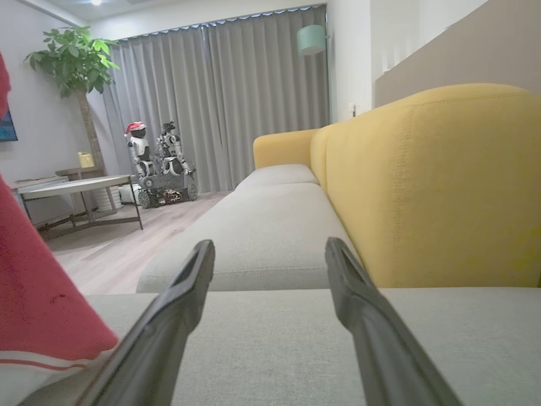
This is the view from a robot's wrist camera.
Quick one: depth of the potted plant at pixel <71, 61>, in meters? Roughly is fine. 2.87 m.
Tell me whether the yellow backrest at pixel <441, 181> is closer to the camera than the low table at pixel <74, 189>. Yep.
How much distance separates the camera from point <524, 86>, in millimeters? 581 mm.
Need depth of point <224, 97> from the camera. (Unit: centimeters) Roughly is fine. 372 cm.
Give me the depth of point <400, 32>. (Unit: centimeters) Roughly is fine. 164 cm.
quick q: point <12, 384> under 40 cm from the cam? Yep.
